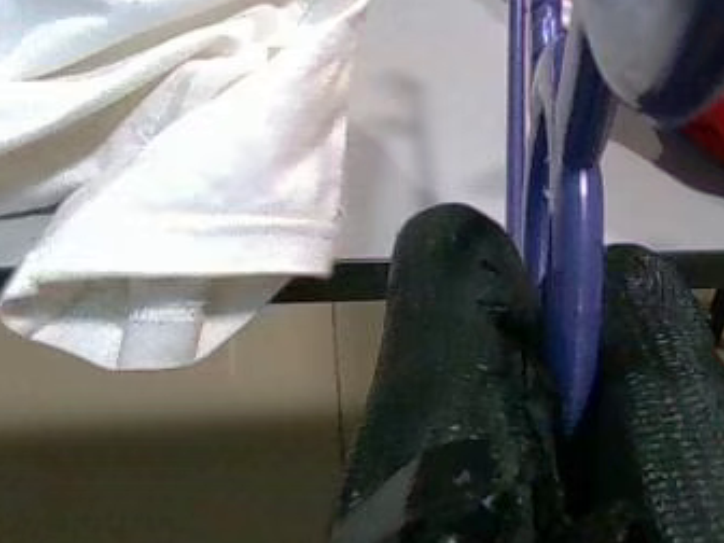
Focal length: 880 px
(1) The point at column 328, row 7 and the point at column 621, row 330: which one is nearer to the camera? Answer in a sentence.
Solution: The point at column 621, row 330 sits closer.
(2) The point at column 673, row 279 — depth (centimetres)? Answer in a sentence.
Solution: Its depth is about 8 centimetres.
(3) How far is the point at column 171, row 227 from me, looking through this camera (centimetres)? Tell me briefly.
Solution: Approximately 23 centimetres.
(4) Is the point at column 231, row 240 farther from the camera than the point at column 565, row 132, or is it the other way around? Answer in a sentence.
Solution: The point at column 231, row 240 is farther.
